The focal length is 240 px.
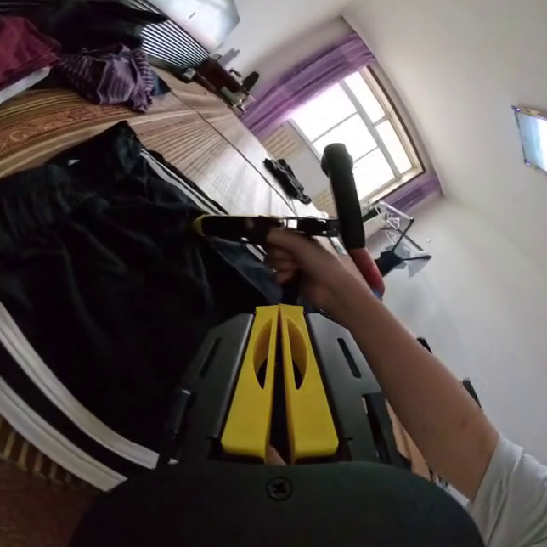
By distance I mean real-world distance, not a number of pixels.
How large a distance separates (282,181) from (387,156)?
5.716 meters

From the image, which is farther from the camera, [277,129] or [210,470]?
[277,129]

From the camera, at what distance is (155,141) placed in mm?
653

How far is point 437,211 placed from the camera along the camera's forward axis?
19.616 feet

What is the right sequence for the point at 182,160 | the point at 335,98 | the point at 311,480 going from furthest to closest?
the point at 335,98
the point at 182,160
the point at 311,480

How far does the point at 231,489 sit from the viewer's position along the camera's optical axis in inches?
1.62

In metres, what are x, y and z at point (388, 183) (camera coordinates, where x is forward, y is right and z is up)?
(6.499, 3.383, 2.776)

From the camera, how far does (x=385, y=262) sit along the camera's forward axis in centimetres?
488.1

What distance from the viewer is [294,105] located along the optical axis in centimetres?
489.4

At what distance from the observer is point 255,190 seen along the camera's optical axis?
120.3 centimetres

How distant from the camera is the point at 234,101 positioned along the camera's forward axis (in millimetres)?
2843

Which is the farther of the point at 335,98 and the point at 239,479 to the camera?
the point at 335,98

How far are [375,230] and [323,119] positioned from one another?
3111 millimetres

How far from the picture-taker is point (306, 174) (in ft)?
20.536

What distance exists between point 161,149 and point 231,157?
605 millimetres

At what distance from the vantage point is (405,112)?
495.2cm

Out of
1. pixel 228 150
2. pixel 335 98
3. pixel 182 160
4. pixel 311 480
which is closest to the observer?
pixel 311 480

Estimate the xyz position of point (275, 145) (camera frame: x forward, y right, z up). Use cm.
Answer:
(577.2, 5.0, 328.8)

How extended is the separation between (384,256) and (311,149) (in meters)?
3.327

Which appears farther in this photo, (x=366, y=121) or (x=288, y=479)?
(x=366, y=121)

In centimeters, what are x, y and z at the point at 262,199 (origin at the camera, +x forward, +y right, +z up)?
(121.1, -5.8, 38.2)

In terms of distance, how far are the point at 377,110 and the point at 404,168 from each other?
6.267 ft

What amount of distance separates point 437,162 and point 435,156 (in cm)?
18.3
